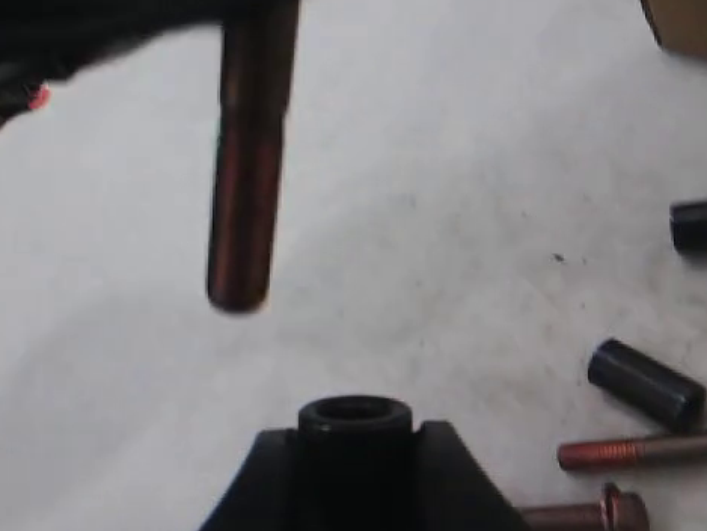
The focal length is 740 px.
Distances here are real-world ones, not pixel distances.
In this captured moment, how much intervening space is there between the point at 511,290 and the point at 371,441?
21.5 cm

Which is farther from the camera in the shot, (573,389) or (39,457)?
(39,457)

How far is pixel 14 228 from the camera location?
0.574m

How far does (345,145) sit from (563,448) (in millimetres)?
217

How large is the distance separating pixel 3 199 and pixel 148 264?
230 mm

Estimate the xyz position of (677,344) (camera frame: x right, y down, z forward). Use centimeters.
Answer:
(11.3, 2.8, 26.0)

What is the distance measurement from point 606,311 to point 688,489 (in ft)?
0.230

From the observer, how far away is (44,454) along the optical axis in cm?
41.3

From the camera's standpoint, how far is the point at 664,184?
0.967 ft

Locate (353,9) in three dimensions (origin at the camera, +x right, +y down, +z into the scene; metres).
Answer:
(0.000, -0.166, 0.479)

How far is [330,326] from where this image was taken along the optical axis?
35.0 cm

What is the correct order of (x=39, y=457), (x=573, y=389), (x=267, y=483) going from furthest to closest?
(x=39, y=457)
(x=573, y=389)
(x=267, y=483)

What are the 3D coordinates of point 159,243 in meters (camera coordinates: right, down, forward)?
(-0.121, -0.014, 0.460)

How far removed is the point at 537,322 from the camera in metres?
0.293

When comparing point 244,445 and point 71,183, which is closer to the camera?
point 244,445

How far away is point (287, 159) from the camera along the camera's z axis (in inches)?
17.14

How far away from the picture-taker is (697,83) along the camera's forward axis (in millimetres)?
311

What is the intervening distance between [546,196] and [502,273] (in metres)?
0.040

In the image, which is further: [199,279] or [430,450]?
[199,279]

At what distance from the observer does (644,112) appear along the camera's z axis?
318 mm

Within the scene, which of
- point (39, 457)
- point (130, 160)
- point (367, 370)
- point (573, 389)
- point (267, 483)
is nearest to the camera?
point (267, 483)

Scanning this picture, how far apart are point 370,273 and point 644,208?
12.5 cm

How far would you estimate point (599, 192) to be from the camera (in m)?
0.309
